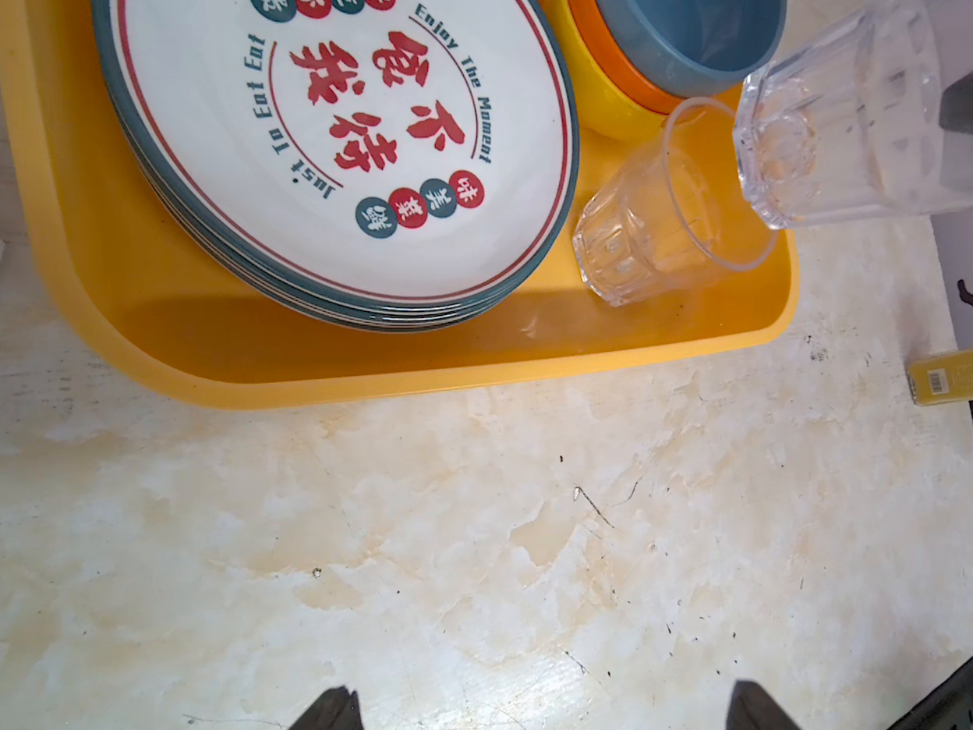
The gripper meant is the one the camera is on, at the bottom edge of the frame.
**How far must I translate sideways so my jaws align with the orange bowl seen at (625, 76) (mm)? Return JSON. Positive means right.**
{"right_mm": 49}

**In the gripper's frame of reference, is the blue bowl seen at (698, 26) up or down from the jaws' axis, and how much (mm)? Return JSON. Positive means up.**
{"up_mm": 142}

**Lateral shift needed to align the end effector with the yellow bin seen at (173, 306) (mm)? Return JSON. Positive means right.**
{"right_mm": -147}

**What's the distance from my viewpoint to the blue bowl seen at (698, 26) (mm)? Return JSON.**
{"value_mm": 302}

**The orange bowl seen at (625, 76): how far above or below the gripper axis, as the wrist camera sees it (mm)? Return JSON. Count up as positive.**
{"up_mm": 114}

